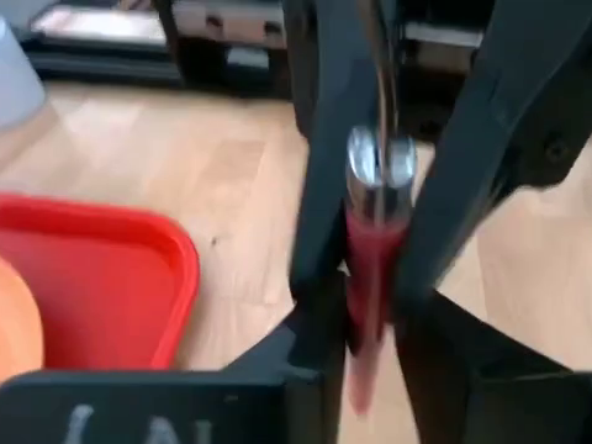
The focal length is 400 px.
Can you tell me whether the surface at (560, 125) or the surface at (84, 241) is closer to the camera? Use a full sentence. The surface at (560, 125) and the surface at (84, 241) differ in depth, and the closer of them is the surface at (560, 125).
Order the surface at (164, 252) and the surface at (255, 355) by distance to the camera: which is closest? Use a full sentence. Of the surface at (164, 252) and the surface at (255, 355), nearest the camera position is the surface at (255, 355).
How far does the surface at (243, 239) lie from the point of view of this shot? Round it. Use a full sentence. From the lens, the surface at (243, 239) is about 0.30 meters away.
